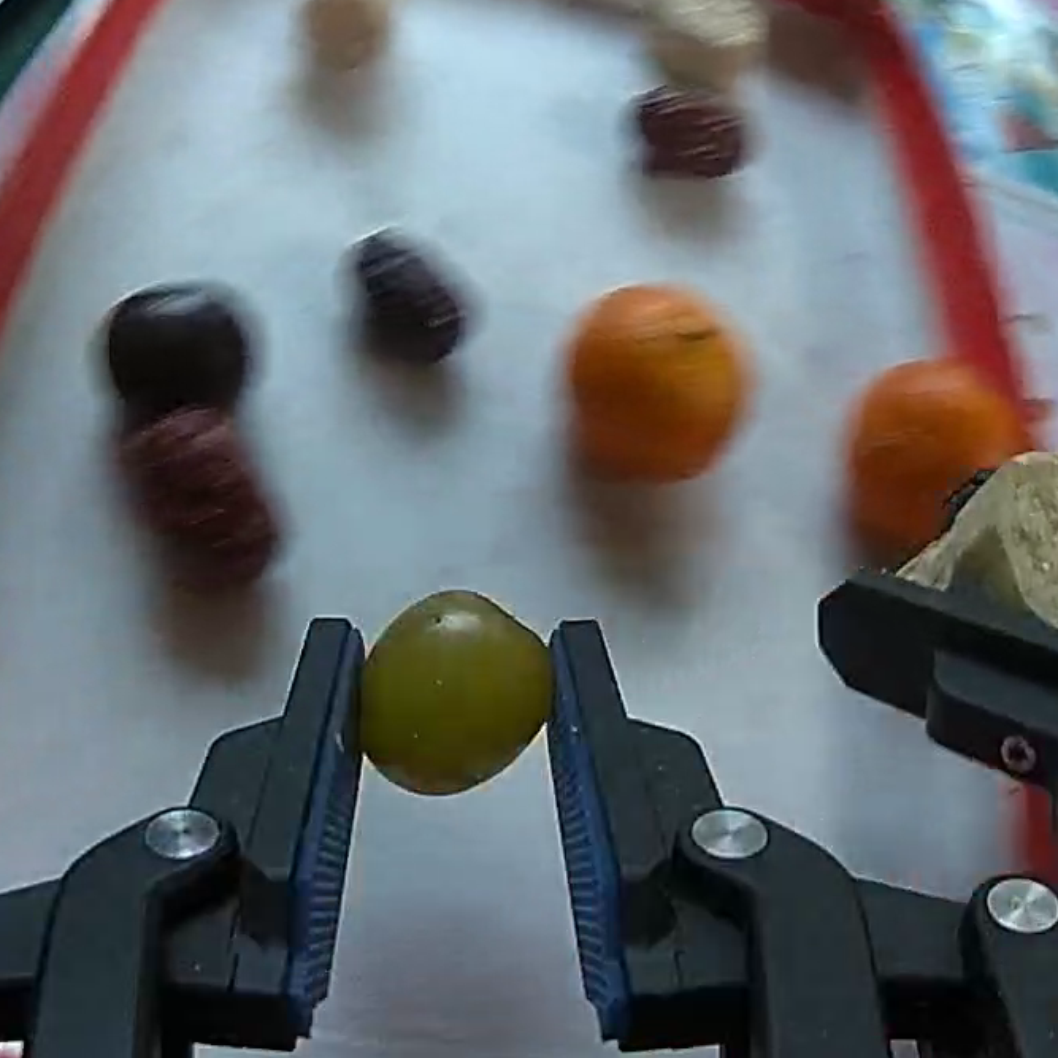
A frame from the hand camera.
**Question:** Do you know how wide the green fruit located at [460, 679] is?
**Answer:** 2.1 cm

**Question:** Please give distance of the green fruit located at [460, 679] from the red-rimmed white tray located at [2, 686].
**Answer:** 8.2 cm

